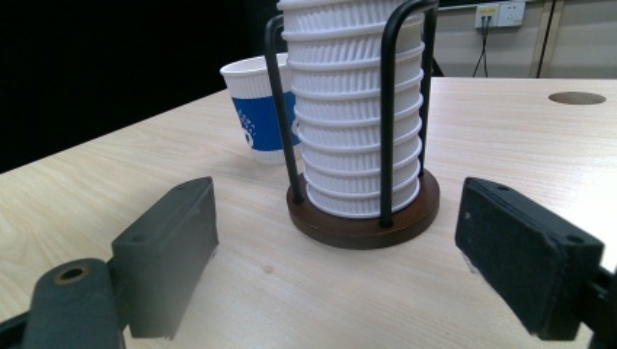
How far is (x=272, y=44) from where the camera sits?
0.579ft

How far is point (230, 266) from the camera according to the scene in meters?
0.191

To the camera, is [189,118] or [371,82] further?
[189,118]

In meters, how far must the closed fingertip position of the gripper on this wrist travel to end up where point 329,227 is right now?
0.086

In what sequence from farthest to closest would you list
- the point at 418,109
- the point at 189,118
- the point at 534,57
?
the point at 534,57 > the point at 189,118 > the point at 418,109

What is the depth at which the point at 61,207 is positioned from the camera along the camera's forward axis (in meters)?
0.288

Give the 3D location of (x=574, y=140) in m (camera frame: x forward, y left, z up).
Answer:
(0.271, -0.230, 0.029)

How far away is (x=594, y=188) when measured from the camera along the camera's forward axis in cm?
21.1

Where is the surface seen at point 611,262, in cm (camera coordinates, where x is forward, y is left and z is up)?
(15.8, -15.3, -4.5)

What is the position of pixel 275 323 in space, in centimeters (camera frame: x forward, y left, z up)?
(15.3, 1.6, -7.3)

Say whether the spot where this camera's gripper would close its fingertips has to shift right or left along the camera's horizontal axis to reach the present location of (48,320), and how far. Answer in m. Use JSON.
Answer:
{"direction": "left", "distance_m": 0.049}

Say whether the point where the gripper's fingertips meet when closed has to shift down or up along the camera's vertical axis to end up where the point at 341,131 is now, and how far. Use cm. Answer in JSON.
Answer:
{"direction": "up", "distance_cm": 2.9}

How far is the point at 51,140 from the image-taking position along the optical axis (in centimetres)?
71.3

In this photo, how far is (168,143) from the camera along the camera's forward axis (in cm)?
40.1

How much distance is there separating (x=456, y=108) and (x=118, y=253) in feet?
1.279

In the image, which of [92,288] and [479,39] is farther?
[479,39]

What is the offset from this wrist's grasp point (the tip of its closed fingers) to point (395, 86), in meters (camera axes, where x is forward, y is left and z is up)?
(0.034, -0.032, 0.047)

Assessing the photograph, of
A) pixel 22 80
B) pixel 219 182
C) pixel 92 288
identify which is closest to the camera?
pixel 92 288

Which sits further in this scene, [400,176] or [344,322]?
[400,176]

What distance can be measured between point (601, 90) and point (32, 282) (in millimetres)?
566

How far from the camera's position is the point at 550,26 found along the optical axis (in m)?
1.250

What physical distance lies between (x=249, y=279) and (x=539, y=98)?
38.7 cm

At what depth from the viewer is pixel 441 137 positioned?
0.310 meters

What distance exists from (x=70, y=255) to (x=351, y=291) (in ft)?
0.654

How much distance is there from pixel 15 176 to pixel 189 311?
0.357 m

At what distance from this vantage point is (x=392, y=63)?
0.460 feet

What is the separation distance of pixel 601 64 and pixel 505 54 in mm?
331
